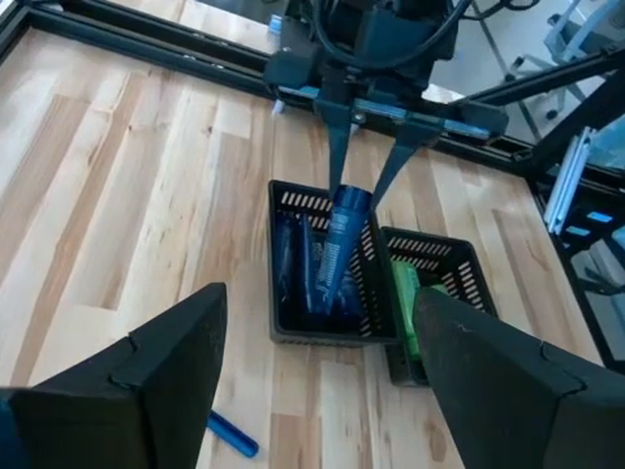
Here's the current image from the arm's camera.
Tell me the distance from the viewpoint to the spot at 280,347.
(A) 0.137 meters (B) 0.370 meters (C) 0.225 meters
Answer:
B
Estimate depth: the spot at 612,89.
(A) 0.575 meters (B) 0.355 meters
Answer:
A
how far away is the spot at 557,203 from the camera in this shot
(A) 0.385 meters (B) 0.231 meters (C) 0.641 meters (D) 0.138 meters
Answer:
C
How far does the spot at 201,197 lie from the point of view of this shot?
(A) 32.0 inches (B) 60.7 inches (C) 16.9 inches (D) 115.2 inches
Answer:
C
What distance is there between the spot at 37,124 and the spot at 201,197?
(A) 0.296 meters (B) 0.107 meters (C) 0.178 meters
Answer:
C
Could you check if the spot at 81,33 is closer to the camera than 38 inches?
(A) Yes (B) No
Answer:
A
